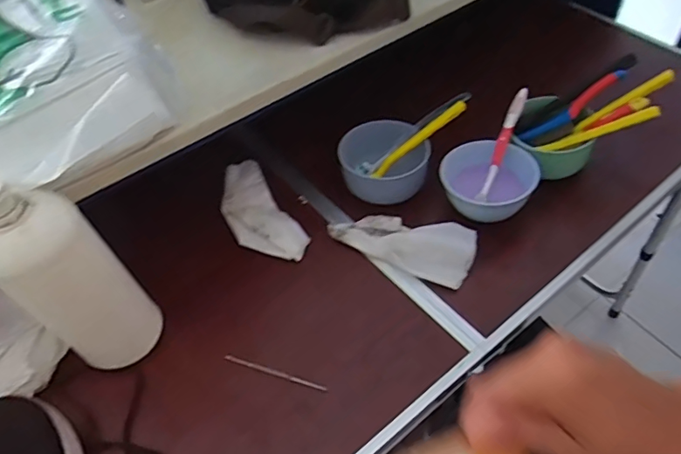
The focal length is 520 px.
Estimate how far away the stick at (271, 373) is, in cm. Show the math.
Opposite edges: (224, 357), (327, 390)
Physical span ~ 11.0 cm
Span in pixels = sqrt((327 - 224)**2 + (390 - 357)**2) = 108 px
Depth = focal length * physical span / span in pixels = 520 * 11.0 / 108 = 53.0 cm
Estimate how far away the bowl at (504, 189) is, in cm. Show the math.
Opposite edges: (438, 175), (541, 175)
Physical span ~ 12.4 cm
Span in pixels = 541 - 438 = 103 px
Depth = focal length * physical span / span in pixels = 520 * 12.4 / 103 = 62.6 cm
